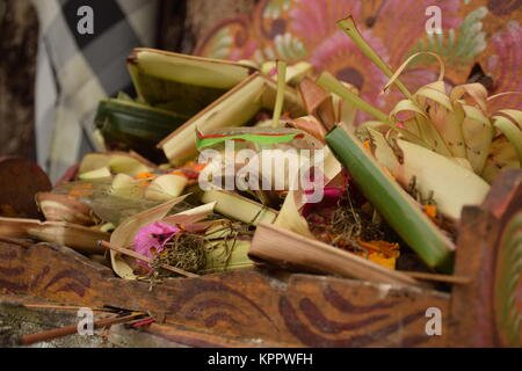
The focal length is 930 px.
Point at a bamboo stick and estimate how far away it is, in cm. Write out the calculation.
Pixel: (72, 329)
Edges: (20, 341), (142, 314)
Apparent span = sqrt((142 - 20)**2 + (341 - 314)**2) = 125 px
Actual span ~ 9.4 cm
Distance = focal length * actual span / apparent span = 930 * 9.4 / 125 = 69.9 cm
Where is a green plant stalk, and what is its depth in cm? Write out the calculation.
Pixel: (392, 202)
Edges: (331, 131), (450, 270)
Apparent span = sqrt((450 - 331)**2 + (270 - 131)**2) = 183 px
Actual span ~ 13.1 cm
Distance = focal length * actual span / apparent span = 930 * 13.1 / 183 = 66.6 cm
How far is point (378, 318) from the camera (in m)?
0.634
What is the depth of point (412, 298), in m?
0.627
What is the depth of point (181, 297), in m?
0.731
